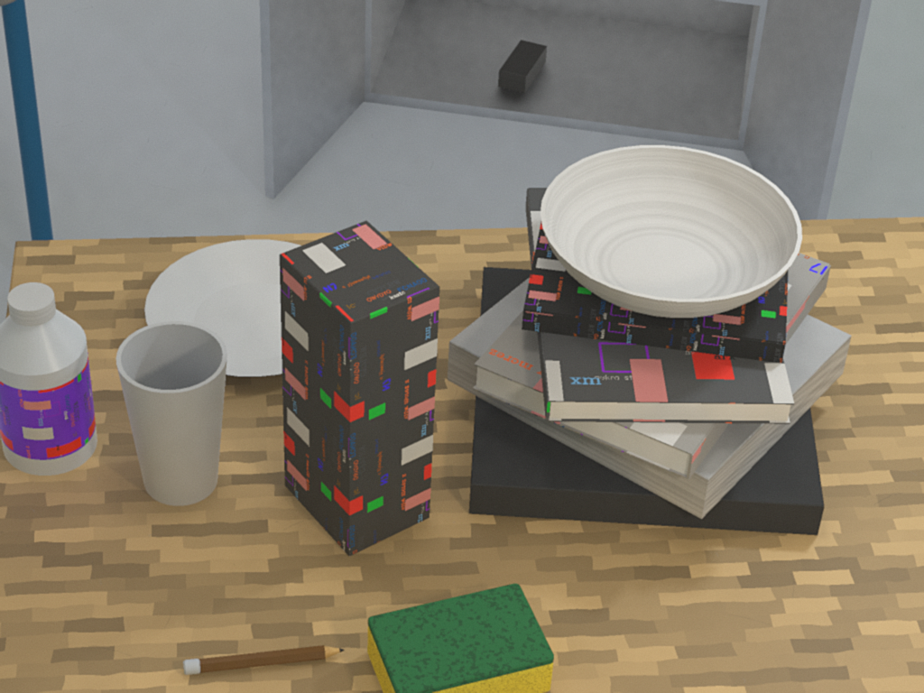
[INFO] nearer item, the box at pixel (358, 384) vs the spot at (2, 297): The box at pixel (358, 384)
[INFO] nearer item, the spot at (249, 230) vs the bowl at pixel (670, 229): The bowl at pixel (670, 229)
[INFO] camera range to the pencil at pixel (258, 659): 1.19 m
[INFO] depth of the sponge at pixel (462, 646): 1.17 m
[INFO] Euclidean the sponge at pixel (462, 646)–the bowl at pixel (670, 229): 0.35 m
